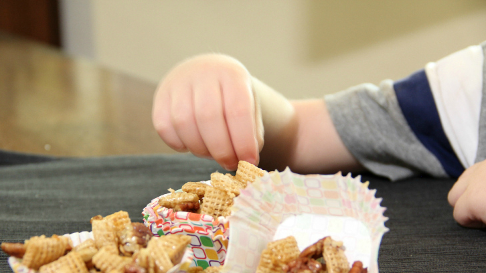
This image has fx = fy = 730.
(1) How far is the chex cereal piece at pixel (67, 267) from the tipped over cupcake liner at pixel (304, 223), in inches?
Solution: 4.4 inches
